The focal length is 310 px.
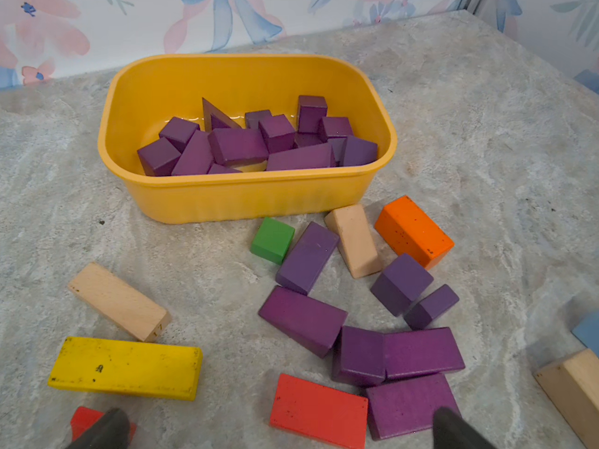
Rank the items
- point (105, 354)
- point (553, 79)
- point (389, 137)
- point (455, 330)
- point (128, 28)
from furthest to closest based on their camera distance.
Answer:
1. point (553, 79)
2. point (128, 28)
3. point (389, 137)
4. point (455, 330)
5. point (105, 354)

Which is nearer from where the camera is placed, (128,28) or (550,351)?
(550,351)

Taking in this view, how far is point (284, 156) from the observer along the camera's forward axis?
0.944 ft

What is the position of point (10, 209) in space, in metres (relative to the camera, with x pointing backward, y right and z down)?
(-0.264, -0.256, -0.012)

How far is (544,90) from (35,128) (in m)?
0.665

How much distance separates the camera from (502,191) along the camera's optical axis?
35.7cm

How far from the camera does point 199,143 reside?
0.293m

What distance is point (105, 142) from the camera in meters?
0.233

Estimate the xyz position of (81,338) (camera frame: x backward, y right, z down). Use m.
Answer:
(-0.199, -0.146, 0.072)

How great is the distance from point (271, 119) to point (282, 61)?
0.195 ft

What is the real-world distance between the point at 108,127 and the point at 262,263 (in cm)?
16.0

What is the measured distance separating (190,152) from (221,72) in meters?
0.097

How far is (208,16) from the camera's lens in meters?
0.449

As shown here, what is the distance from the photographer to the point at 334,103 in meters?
0.361

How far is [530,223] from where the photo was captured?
13.17 inches

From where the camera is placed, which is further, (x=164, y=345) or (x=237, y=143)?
(x=237, y=143)

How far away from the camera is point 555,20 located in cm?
58.0

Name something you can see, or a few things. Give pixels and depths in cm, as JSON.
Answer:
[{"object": "yellow bar", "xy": [125, 368], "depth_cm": 19.3}, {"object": "orange block", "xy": [413, 232], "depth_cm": 27.1}, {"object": "flat red block", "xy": [317, 412], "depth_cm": 19.6}, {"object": "tan bar", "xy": [354, 239], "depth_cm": 27.8}]
